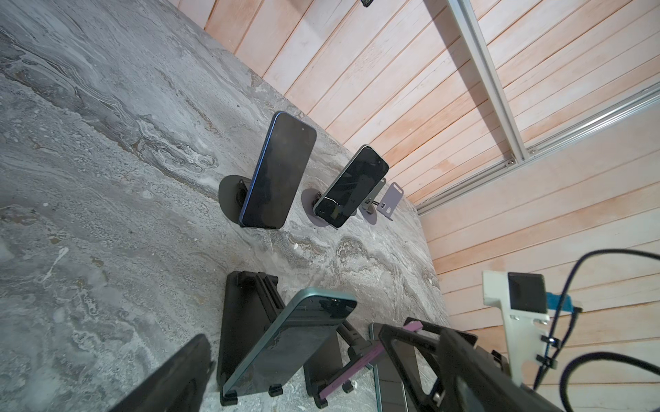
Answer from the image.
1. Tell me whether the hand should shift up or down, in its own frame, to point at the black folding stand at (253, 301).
Down
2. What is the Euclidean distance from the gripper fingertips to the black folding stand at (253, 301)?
0.223 metres
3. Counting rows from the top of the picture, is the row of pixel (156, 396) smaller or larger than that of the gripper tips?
Larger
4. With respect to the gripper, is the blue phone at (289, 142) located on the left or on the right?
Left
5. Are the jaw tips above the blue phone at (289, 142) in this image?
No
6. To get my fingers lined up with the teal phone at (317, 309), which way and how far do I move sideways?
0.006 metres left
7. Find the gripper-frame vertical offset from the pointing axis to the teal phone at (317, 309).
0.069 metres down
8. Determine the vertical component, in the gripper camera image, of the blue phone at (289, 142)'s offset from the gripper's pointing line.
0.029 metres up
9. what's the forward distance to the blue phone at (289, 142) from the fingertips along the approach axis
0.232 metres
